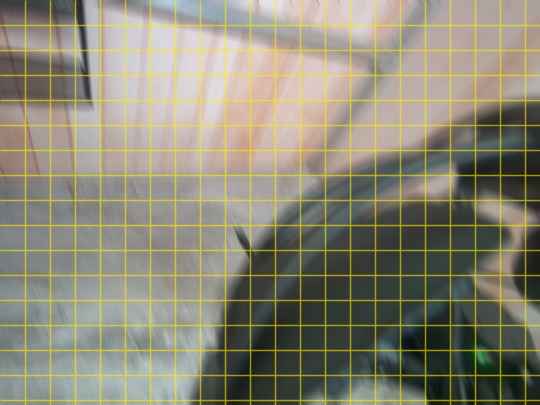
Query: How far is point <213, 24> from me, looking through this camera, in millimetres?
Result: ~525 mm
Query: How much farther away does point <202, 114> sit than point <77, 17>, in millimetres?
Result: ~370 mm
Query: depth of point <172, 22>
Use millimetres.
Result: ~481 mm
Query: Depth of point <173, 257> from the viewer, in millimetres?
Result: ~549 mm
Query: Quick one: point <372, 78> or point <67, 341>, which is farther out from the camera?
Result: Point <372, 78>
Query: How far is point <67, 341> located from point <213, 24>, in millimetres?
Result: ~594 mm
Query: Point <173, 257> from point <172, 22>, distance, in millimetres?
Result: ~430 mm
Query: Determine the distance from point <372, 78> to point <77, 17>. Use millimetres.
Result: ~748 mm
